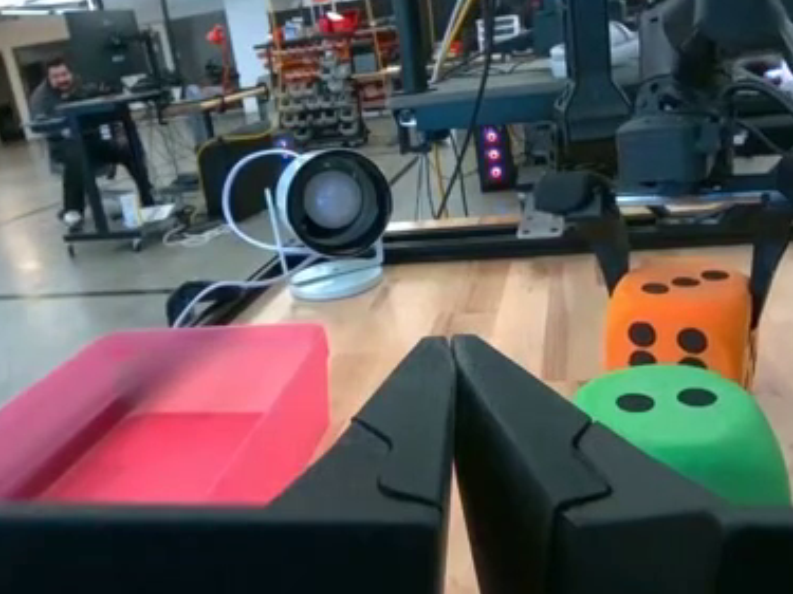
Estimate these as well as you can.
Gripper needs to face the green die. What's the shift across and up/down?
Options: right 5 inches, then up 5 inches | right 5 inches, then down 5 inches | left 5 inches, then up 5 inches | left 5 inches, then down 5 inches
right 5 inches, then down 5 inches
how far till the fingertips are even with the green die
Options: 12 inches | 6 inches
6 inches
